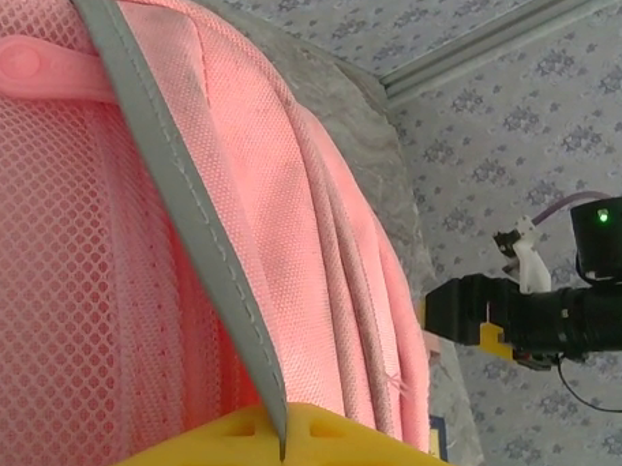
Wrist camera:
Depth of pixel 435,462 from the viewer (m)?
Roughly 0.071 meters.
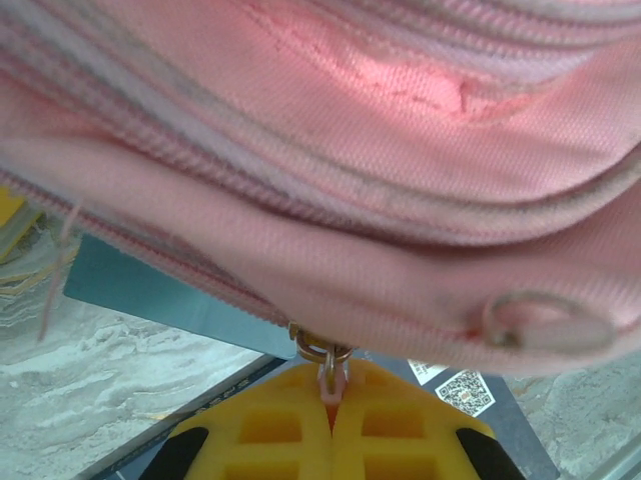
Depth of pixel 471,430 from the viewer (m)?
Roughly 0.063 meters.
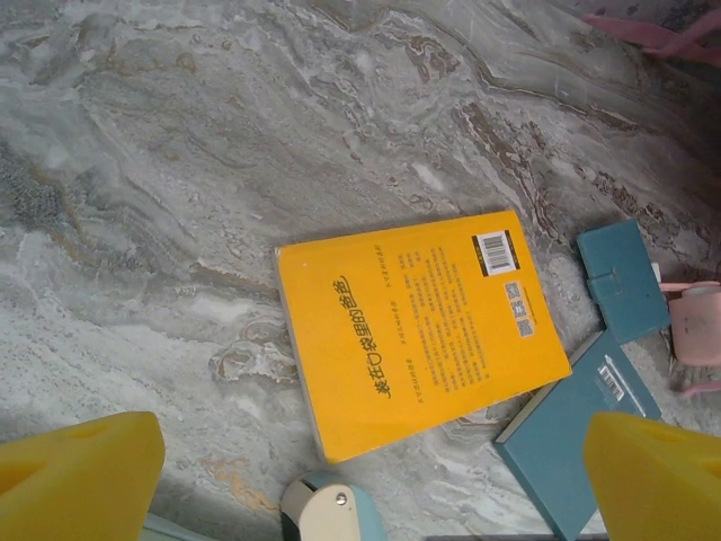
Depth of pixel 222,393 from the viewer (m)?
Roughly 0.273 meters.
